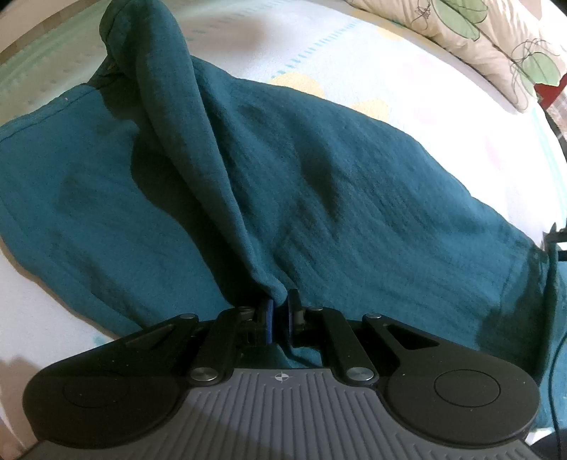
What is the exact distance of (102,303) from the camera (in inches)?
4.79

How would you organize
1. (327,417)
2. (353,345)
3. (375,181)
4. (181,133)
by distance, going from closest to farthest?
(327,417) → (353,345) → (181,133) → (375,181)

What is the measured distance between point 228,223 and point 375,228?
87 mm

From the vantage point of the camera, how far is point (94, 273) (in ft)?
0.406

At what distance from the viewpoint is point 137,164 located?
15.4 centimetres

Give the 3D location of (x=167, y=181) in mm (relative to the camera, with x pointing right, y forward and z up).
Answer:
(-76, 152, 37)

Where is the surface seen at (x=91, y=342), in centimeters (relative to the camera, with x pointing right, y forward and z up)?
(-11.7, 11.6, -6.0)

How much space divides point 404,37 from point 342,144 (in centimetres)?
47.0

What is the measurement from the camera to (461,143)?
0.255 metres

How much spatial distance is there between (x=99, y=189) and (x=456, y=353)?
0.684ft

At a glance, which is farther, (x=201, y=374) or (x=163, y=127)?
(x=163, y=127)

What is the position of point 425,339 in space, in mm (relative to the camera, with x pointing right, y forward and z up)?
(44, 73, -32)

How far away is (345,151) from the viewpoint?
0.165 meters

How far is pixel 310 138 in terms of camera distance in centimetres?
16.3

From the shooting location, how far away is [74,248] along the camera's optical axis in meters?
0.125

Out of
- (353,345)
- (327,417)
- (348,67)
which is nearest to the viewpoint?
(327,417)

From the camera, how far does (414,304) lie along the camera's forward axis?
0.146 m

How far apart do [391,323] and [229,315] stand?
59mm

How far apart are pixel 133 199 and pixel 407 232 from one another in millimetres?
178

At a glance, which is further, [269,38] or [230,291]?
[269,38]

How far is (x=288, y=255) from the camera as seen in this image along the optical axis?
146 mm

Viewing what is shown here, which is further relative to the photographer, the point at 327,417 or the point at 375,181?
the point at 375,181

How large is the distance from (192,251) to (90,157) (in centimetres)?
11.8
